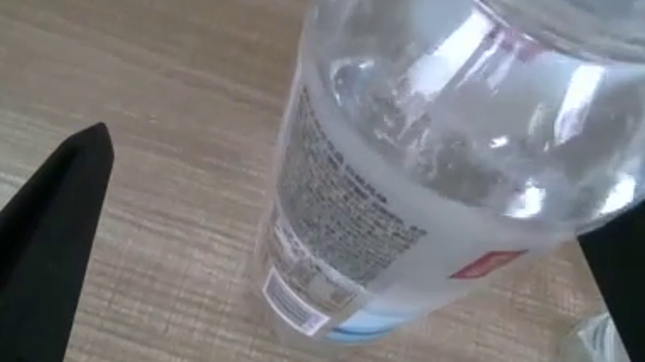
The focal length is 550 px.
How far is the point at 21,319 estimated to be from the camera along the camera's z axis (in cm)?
7.4

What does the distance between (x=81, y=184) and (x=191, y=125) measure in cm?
14.2

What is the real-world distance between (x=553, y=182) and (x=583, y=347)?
0.570 ft

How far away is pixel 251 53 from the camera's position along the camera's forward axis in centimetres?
25.9

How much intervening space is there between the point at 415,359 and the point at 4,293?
0.172 metres

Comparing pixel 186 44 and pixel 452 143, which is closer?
pixel 452 143

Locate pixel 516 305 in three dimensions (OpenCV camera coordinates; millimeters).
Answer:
(79, 51, 234)

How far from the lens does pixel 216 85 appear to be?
0.813ft

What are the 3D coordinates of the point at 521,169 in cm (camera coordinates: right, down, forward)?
(2.3, -0.1, 6.5)

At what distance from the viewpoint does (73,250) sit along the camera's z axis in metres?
0.095

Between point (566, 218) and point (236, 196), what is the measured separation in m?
0.170

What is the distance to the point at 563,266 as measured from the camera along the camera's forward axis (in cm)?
24.6

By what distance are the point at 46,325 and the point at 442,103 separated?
0.221 feet

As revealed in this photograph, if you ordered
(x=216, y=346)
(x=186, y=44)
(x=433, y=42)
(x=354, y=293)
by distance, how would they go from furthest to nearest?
(x=186, y=44)
(x=216, y=346)
(x=354, y=293)
(x=433, y=42)

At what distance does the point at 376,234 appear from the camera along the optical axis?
0.280 ft

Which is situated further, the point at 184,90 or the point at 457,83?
the point at 184,90

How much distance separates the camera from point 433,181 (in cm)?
6.9

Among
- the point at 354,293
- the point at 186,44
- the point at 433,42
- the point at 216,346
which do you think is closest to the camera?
the point at 433,42

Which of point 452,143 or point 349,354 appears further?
point 349,354

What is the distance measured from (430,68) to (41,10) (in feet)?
0.795

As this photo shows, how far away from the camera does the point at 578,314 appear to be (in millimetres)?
238

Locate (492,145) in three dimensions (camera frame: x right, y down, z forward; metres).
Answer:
(0.019, -0.004, 0.063)

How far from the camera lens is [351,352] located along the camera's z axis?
21.2 centimetres
